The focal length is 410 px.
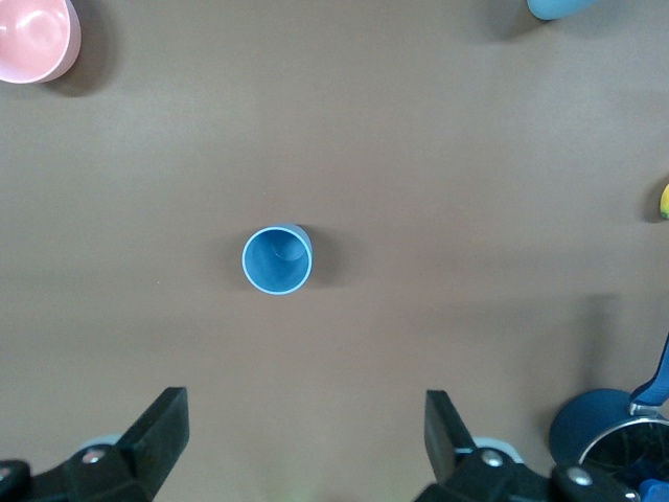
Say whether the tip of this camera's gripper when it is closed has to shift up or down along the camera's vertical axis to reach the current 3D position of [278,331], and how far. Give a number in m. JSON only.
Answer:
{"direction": "down", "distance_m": 0.054}

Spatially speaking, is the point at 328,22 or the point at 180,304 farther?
the point at 180,304

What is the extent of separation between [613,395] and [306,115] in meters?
0.577

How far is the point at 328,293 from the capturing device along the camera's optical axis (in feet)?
1.888

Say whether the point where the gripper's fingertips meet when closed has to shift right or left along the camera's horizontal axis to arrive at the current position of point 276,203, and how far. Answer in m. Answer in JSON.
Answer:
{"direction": "left", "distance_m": 0.071}

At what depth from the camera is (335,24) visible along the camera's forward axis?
498mm

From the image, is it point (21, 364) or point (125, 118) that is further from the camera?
point (21, 364)

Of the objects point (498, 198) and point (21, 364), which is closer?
point (498, 198)

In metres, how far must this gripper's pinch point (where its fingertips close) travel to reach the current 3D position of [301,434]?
0.516

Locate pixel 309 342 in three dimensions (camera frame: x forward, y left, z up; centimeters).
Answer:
(59.2, 4.0, -13.1)

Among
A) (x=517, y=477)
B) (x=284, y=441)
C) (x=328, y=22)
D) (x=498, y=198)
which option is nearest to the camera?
(x=517, y=477)

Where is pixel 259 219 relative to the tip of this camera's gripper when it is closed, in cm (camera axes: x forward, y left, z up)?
(39.1, 9.5, 10.6)

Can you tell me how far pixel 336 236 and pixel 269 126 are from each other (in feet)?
0.560

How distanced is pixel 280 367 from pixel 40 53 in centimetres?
52.0

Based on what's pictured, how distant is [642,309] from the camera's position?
0.568 meters

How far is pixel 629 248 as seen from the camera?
21.66 inches

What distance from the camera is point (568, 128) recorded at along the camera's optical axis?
0.518 meters

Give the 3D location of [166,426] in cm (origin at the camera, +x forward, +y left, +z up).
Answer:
(13.2, 5.6, -5.7)

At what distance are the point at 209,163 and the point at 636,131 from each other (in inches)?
21.96

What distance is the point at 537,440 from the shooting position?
24.38 inches

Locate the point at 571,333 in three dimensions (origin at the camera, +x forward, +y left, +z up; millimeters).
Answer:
(579, -338, -116)

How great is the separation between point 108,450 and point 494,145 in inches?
20.92

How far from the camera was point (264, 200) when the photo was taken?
54.8 cm

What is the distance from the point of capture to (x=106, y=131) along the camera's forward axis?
533mm

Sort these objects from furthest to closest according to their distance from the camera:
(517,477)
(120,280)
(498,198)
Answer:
1. (120,280)
2. (498,198)
3. (517,477)

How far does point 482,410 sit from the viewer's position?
2.001 feet

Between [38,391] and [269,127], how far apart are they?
54.2 centimetres
